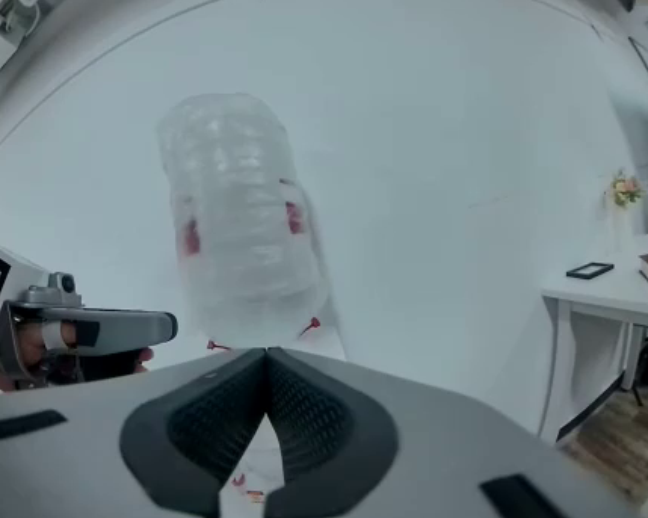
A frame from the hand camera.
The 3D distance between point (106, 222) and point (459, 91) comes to 1283 millimeters.
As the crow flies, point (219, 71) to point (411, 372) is 1110 millimeters.
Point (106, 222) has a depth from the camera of 550 millimeters.
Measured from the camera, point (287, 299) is 377 millimeters away.
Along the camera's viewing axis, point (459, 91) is 616 millimeters out.
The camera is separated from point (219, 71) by 565 millimeters.
